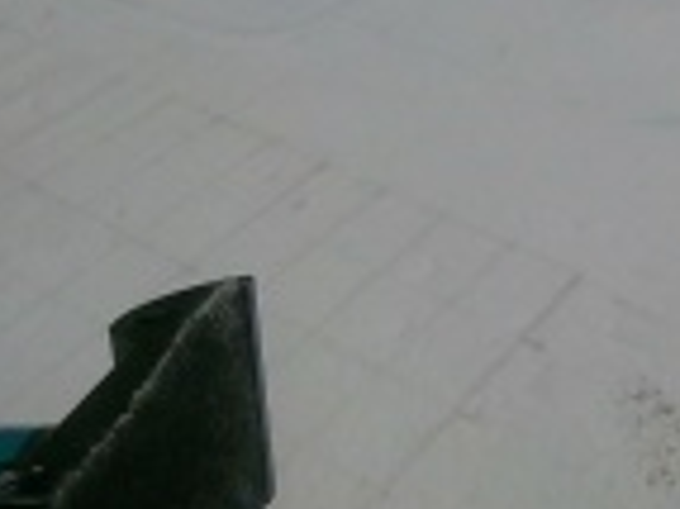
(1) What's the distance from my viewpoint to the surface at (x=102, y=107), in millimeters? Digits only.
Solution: 310
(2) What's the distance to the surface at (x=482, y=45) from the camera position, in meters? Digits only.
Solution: 0.313
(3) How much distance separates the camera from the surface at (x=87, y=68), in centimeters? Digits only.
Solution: 32.8
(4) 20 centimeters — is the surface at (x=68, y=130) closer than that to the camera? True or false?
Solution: false
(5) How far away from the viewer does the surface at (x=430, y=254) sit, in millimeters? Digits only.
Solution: 244
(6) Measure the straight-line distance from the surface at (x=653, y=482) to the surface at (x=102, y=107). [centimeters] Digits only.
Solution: 19.4
